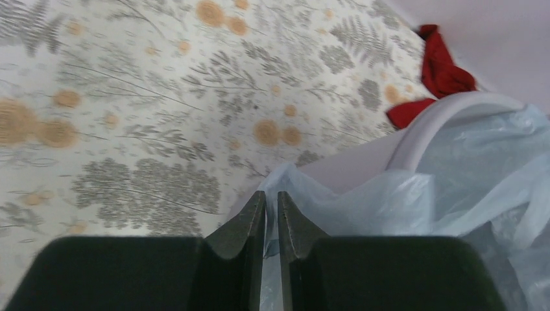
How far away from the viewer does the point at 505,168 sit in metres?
0.194

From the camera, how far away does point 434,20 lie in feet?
1.961

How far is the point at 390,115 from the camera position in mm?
515

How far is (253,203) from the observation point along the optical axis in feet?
0.398

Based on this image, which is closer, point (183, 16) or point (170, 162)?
point (170, 162)

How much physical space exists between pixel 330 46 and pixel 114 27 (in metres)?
0.325

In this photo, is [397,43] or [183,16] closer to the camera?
[183,16]

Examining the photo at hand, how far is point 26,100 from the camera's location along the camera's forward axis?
0.275 metres

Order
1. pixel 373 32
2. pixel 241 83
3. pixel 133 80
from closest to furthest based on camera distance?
1. pixel 133 80
2. pixel 241 83
3. pixel 373 32

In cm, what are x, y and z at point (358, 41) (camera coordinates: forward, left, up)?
(51.4, -15.3, 21.8)

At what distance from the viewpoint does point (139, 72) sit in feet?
1.077

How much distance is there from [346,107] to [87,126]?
372mm

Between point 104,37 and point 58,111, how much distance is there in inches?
3.93

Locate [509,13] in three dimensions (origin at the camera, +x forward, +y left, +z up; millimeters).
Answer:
(542, -457, 284)

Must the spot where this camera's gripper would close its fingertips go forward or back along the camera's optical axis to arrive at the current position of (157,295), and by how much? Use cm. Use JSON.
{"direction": "back", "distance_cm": 11.8}

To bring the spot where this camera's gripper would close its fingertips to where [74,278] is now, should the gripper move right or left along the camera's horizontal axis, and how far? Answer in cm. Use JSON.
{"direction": "left", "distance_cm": 2.0}

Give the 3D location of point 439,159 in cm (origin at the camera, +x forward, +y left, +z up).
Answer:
(20.2, -11.9, -0.1)

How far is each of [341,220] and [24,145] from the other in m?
0.310

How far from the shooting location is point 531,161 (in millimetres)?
191

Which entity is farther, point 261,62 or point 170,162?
point 261,62

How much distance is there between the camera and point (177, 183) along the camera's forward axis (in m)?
0.331

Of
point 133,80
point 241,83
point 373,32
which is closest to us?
point 133,80

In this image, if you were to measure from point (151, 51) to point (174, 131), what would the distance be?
102 millimetres

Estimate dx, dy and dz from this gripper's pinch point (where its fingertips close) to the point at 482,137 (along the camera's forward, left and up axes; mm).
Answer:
(44, -147, 33)

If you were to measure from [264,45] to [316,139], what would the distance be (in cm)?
16.2

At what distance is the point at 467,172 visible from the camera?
19.8 cm

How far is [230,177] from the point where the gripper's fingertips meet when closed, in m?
0.221
